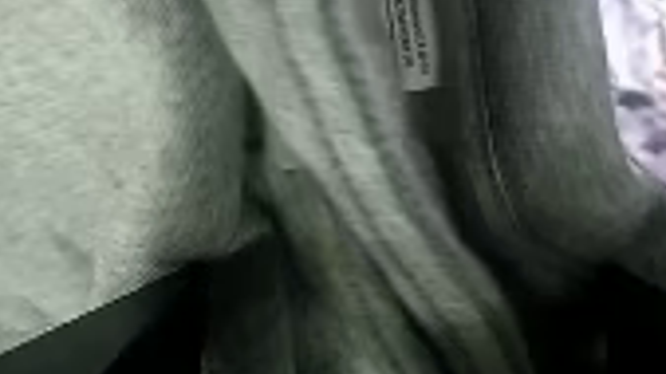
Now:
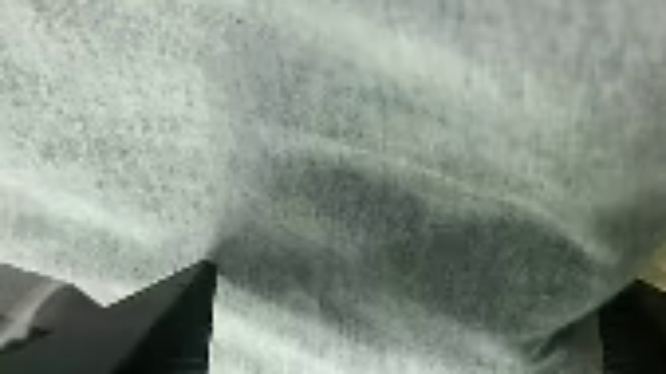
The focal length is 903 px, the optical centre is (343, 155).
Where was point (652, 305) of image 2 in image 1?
on the gripper
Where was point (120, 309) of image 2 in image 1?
on the gripper
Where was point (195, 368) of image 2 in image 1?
on the gripper
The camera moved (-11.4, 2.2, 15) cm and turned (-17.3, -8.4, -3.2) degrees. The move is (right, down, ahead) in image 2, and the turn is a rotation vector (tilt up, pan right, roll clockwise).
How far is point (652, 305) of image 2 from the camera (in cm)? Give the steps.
Match in image 1: it moves with the camera, so can't triangulate
Depth ≈ 14.6 cm
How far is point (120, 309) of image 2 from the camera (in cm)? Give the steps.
Match in image 1: it moves with the camera, so can't triangulate
Depth ≈ 14.2 cm
